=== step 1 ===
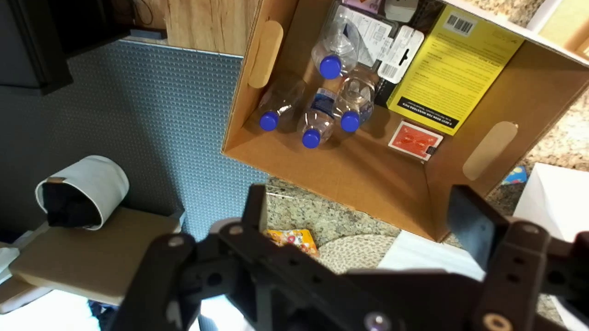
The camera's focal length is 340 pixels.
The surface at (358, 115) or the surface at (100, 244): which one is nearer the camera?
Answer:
surface at (358, 115)
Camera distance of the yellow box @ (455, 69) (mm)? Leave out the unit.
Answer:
594
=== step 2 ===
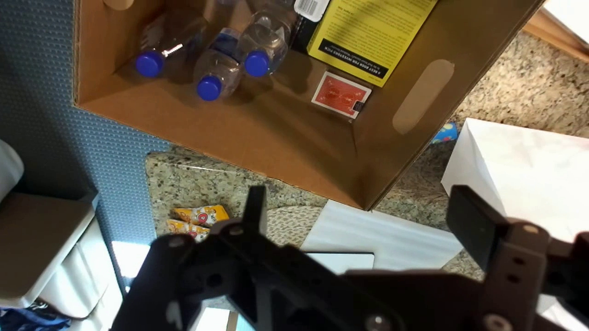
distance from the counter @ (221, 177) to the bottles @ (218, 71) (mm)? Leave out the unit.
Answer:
220
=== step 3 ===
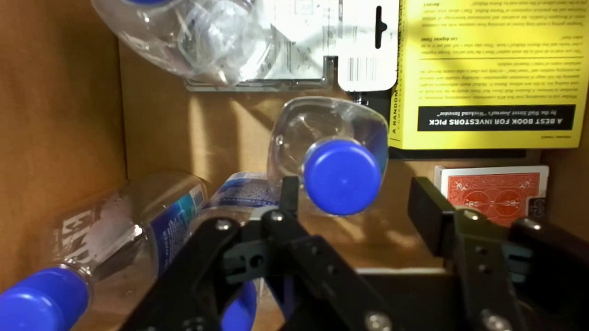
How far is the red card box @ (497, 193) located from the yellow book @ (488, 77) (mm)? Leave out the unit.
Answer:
102
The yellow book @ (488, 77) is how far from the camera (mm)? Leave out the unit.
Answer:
255
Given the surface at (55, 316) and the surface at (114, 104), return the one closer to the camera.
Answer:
surface at (55, 316)
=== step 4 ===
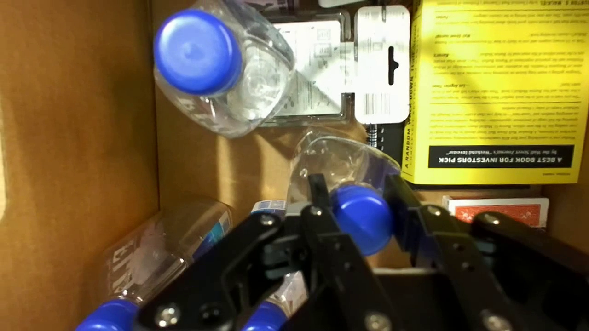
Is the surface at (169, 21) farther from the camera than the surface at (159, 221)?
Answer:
no
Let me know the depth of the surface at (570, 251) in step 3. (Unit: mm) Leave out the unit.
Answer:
102
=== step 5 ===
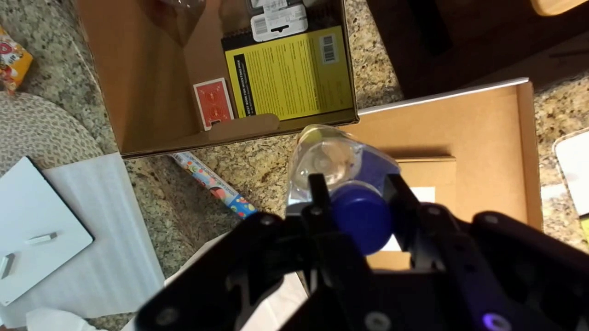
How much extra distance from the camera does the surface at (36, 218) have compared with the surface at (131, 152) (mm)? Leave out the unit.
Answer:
206
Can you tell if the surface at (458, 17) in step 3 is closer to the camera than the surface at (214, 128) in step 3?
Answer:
yes
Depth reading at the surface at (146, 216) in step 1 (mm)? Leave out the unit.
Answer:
2243
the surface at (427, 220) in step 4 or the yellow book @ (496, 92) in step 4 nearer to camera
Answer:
surface at (427, 220) in step 4
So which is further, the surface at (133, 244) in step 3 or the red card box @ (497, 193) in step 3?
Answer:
red card box @ (497, 193) in step 3
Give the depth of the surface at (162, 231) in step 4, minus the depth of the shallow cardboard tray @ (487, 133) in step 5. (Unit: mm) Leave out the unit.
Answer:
-314
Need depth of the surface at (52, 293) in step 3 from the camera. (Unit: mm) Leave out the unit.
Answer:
143
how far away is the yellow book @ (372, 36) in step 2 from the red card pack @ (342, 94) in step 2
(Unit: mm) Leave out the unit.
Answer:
117
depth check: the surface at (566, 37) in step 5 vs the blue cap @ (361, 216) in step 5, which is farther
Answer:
surface at (566, 37) in step 5
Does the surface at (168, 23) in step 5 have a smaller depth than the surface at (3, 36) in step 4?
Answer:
no
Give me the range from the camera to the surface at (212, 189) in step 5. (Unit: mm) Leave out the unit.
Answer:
686
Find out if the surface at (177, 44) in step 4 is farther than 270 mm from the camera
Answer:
no
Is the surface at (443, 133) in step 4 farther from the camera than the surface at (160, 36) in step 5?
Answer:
no
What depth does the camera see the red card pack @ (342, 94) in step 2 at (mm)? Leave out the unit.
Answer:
607
